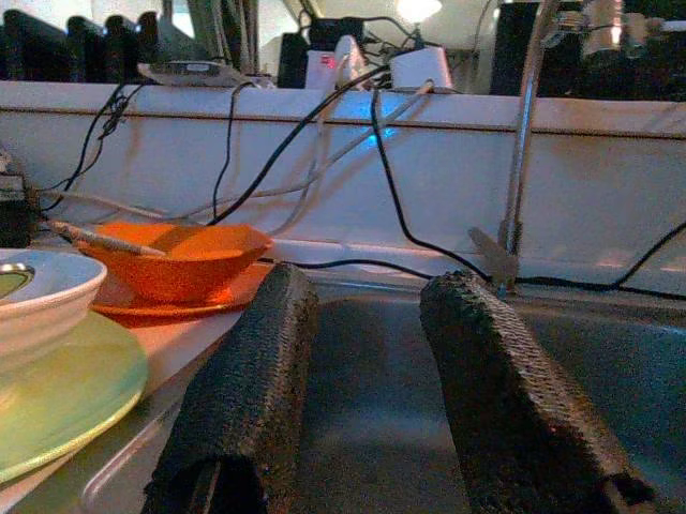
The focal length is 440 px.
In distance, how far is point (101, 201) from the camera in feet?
2.018

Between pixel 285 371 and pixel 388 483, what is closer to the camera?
pixel 285 371

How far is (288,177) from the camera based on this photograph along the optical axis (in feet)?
1.867

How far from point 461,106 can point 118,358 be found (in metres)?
0.447

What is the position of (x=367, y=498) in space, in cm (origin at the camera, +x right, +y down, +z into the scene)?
(2.4, 23.8, 41.2)

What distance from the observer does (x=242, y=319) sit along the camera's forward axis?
0.256 feet

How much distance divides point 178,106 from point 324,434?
0.449m

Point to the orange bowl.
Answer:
[177, 255]

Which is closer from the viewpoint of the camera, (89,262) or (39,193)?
(89,262)

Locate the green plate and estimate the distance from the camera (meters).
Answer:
(63,387), 0.229 meters

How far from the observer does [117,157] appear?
60.8 cm

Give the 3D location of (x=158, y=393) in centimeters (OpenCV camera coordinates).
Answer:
(-10.9, 8.4, 25.4)

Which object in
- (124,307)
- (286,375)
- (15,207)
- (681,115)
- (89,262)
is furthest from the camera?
(15,207)

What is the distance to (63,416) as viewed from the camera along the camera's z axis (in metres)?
0.203

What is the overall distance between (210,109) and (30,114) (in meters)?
0.285

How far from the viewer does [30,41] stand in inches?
25.64

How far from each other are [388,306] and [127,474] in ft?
1.115

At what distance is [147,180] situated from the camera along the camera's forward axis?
60.2cm

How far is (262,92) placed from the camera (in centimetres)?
55.0
